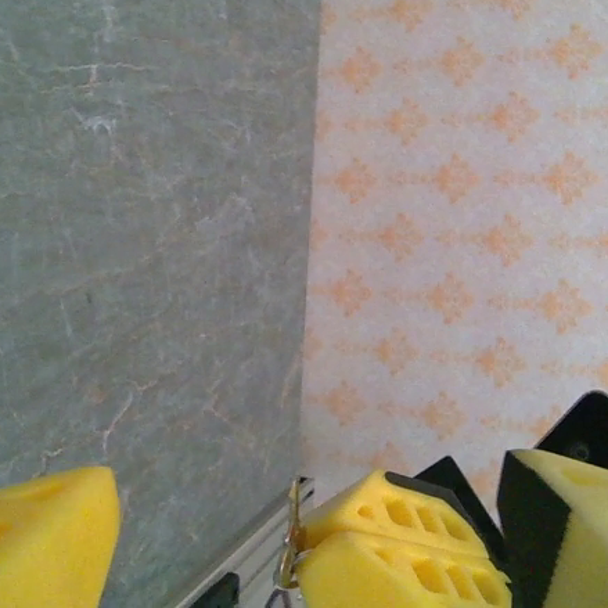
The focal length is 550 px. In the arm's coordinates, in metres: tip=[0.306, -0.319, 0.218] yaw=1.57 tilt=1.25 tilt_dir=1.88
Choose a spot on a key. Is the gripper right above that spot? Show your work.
Key: pixel (294, 543)
Going straight down, the gripper lands: left of the picture
Error right in the picture ≈ 0.030 m
Error up in the picture ≈ -0.037 m
Picture right, in the arm's axes = (cos(yaw), sin(yaw)) = (cos(1.57), sin(1.57)) = (0.001, 1.000)
Picture up, in the arm's axes = (-sin(yaw), cos(yaw)) = (-1.000, 0.001)
Move = error right × picture right + error up × picture up = 0.030 × (0.001, 1.000) + (-0.037) × (-1.000, 0.001) = (0.037, 0.030) m
Goal = tip + move = (0.306, -0.319) + (0.037, 0.030) = (0.343, -0.289) m
Distance to move = √(0.037² + 0.030²) = 0.048 m
Lined up (within 0.02 m)? 0.048 ≥ 0.02, so no
